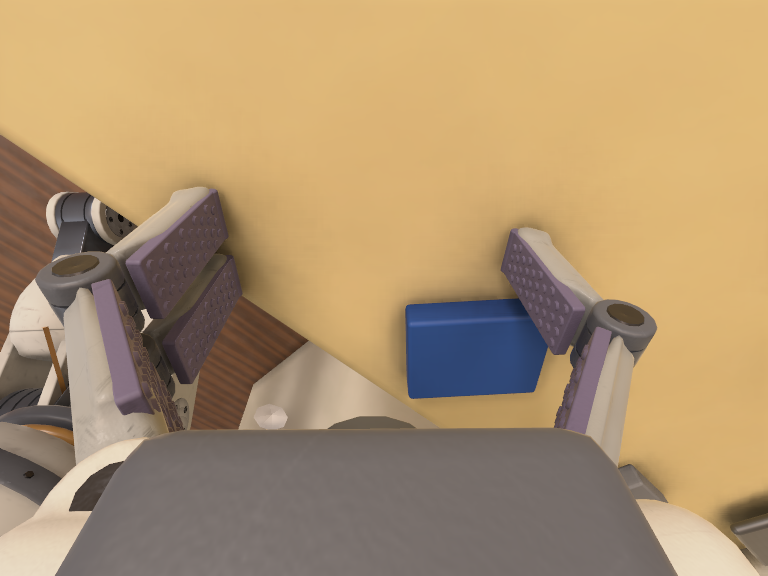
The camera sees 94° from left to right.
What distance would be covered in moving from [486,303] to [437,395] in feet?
0.166

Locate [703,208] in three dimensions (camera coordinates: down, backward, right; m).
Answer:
(-0.029, -0.132, 0.117)

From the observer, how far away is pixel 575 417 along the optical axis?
6.8cm

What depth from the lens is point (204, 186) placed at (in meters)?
0.123

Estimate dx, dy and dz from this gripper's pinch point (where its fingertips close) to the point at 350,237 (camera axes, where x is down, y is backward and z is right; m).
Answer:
(-0.007, -0.003, -0.008)

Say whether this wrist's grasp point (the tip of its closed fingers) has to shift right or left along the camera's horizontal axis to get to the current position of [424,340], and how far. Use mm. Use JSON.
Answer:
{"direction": "right", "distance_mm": 21}

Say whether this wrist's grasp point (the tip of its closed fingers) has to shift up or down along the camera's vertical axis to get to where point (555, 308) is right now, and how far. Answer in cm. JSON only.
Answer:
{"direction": "down", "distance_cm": 1.8}

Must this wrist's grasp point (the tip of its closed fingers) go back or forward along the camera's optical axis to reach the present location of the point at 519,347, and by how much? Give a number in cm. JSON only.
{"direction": "forward", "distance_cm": 1.9}

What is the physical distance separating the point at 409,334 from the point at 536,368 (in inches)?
2.40

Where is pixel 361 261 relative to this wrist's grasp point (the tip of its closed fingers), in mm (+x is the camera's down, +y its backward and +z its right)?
(1, -9, -4)

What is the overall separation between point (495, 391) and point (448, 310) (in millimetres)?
51

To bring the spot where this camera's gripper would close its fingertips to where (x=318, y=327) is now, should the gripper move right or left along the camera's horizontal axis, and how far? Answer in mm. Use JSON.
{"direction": "left", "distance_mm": 24}

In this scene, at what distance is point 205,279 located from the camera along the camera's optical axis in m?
0.123

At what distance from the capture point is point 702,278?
0.151 meters

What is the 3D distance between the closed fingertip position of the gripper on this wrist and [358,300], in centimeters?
2.7

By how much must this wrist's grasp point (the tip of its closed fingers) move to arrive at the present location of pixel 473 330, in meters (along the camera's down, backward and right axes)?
(0.029, -0.013, 0.041)

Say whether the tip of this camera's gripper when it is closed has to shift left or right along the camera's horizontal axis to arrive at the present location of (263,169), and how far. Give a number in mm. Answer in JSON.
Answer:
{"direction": "left", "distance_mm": 35}

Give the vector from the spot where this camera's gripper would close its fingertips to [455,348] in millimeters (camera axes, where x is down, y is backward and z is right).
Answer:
(37, -19, 35)

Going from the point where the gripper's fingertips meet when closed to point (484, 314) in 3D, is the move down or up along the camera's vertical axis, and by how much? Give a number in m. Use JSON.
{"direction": "down", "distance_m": 0.022}

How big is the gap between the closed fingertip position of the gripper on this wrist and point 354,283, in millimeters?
20
